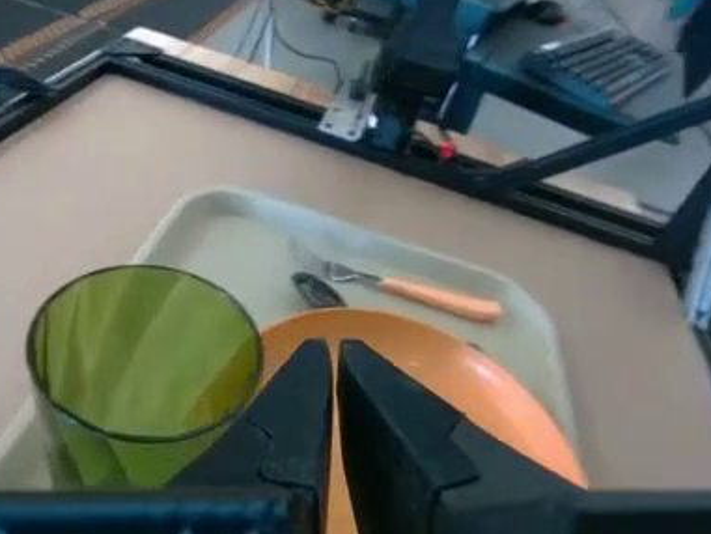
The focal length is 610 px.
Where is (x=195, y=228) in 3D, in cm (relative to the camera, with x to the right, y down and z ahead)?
(-16.5, -3.9, 60.1)

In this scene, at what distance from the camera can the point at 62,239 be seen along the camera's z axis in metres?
0.521

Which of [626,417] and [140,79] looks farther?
[140,79]

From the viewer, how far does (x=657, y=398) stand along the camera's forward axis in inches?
24.75

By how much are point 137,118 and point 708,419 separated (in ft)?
2.320

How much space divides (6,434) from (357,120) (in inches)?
24.51

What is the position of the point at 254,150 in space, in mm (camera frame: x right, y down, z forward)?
(-131, -150, 764)

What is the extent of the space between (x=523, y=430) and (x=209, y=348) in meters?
0.292

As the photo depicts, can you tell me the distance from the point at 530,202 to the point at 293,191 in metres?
0.325

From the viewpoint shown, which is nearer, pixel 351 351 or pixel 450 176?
pixel 351 351

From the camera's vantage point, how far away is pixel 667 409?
62.1cm

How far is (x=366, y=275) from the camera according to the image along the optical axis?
62.5 centimetres

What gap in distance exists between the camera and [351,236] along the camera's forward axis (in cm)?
65.9

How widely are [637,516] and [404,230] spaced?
69.3 centimetres

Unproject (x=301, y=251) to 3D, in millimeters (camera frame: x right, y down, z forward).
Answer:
(-59, -17, 629)

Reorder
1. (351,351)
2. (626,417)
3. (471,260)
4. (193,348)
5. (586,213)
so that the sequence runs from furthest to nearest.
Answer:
(586,213) → (471,260) → (626,417) → (193,348) → (351,351)

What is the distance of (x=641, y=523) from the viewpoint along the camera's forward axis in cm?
3.8

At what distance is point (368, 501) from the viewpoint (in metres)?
0.083

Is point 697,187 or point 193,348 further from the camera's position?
point 697,187

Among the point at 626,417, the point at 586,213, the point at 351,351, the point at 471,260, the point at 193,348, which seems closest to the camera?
the point at 351,351

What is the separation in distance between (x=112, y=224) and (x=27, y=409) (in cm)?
22.7

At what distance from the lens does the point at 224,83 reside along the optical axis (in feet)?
2.814

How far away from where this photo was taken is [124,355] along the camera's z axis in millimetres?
267
